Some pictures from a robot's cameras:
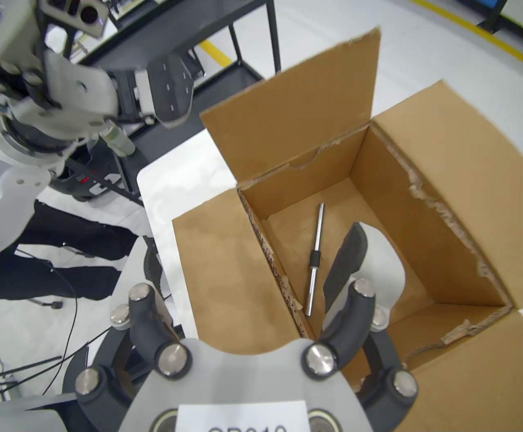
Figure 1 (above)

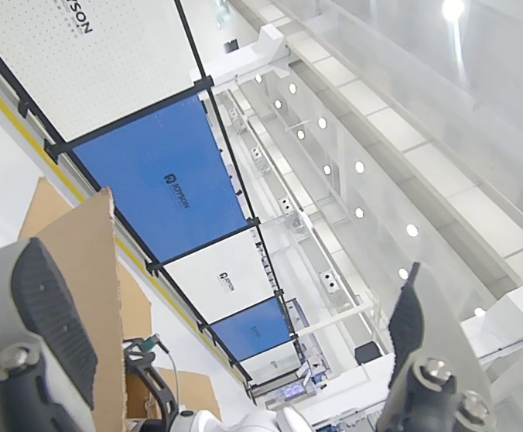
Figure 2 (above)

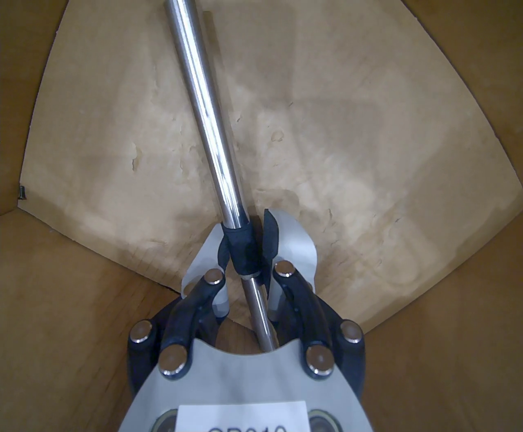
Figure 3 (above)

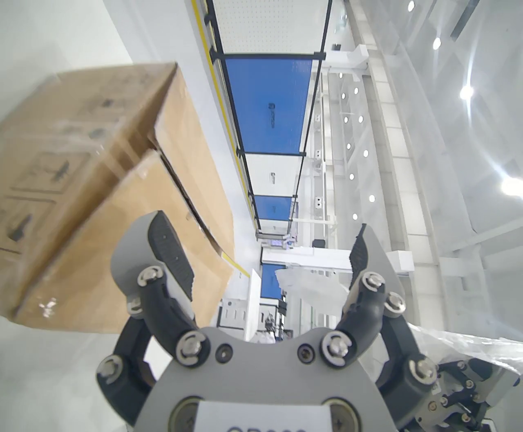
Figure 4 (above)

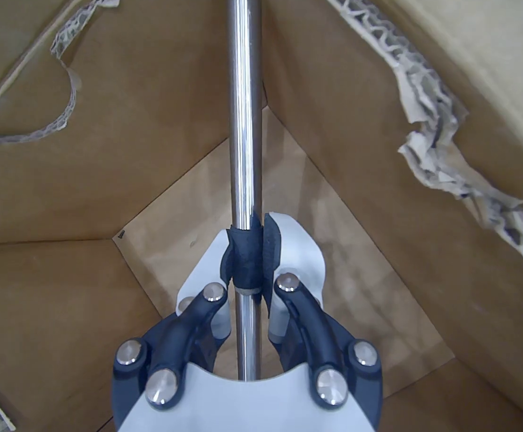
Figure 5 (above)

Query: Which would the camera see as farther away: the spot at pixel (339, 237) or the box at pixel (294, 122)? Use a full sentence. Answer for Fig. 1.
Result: Of the two, the spot at pixel (339, 237) and the box at pixel (294, 122), the farther is the spot at pixel (339, 237).
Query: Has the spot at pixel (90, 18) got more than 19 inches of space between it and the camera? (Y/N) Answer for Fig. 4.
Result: N
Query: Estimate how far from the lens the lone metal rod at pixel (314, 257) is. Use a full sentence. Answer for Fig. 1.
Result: The range from the camera to the lone metal rod at pixel (314, 257) is 15.0 inches.
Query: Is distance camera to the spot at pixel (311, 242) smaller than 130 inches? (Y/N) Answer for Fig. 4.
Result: N
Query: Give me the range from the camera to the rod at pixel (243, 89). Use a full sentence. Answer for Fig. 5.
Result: In camera coordinates, the rod at pixel (243, 89) has a depth of 4.2 inches.
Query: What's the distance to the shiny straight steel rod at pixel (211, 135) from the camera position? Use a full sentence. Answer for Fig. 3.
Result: The distance between the lens and the shiny straight steel rod at pixel (211, 135) is 4.7 inches.
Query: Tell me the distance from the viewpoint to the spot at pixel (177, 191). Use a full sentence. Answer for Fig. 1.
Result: The z-distance from the camera to the spot at pixel (177, 191) is 20.9 inches.
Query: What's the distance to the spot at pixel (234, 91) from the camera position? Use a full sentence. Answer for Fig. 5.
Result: Along the camera's viewing axis, the spot at pixel (234, 91) is 4.3 inches out.
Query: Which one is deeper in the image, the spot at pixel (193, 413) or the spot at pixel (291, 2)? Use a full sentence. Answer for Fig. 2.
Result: Comparing the spot at pixel (291, 2) with the spot at pixel (193, 413), the object at greater depth is the spot at pixel (291, 2).
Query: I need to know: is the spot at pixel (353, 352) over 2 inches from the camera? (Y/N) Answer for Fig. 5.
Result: Y
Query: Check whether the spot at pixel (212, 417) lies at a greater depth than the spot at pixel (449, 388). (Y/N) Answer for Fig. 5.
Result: N
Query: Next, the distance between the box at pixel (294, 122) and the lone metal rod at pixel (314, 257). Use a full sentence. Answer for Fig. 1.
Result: The segment joining the box at pixel (294, 122) and the lone metal rod at pixel (314, 257) has a length of 9.7 inches.
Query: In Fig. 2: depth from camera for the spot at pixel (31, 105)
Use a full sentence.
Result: The spot at pixel (31, 105) has a depth from the camera of 86.9 inches.
